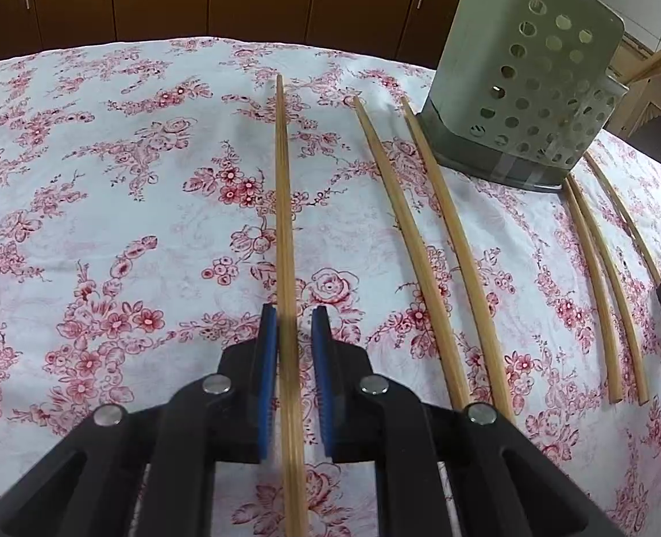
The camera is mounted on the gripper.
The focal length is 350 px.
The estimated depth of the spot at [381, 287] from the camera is 15 cm.
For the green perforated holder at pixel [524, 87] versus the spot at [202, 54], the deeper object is the spot at [202, 54].
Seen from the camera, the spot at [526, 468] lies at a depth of 5 cm.
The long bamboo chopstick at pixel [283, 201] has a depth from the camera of 17 cm.
